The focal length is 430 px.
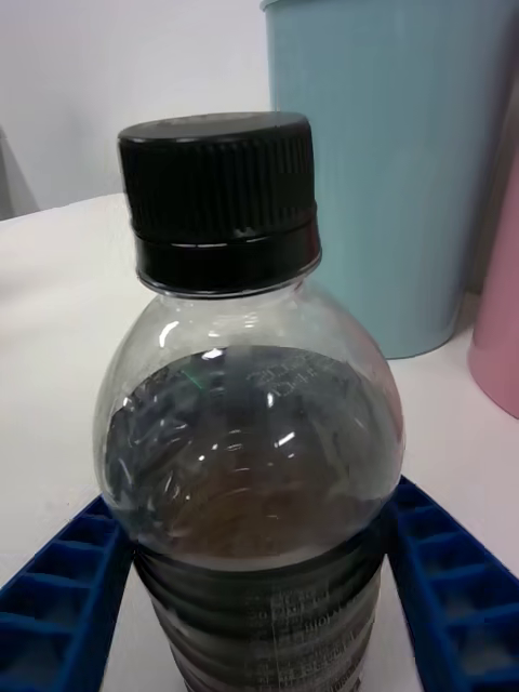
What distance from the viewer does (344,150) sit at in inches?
9.91

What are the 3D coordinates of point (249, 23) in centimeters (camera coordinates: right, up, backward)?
(-0.6, 36.0, -46.2)

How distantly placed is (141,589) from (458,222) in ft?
0.902

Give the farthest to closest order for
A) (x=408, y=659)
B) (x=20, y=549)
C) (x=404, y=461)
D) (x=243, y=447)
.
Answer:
(x=404, y=461) > (x=20, y=549) > (x=408, y=659) > (x=243, y=447)

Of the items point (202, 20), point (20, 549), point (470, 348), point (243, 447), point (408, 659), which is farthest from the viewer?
point (202, 20)

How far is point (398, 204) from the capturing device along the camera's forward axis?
0.260m

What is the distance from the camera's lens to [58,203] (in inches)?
45.42

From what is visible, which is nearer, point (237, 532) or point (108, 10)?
point (237, 532)

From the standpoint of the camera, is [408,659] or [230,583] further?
[408,659]

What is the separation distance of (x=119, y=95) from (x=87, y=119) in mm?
160

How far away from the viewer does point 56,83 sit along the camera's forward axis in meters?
0.860

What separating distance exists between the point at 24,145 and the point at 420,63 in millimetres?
1251

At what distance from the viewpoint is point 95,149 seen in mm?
860

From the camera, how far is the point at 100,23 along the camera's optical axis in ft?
2.176

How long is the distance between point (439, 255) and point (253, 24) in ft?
1.199

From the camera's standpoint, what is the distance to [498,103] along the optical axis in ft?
0.767

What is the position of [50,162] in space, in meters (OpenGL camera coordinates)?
(-0.521, 0.475, -1.070)

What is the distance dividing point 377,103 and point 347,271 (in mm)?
104

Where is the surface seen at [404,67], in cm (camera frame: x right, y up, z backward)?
(7.8, 14.6, -21.7)

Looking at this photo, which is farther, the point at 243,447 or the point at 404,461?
the point at 404,461

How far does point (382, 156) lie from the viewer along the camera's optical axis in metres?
0.245

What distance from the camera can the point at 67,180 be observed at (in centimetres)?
103.5

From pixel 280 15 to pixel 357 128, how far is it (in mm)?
78
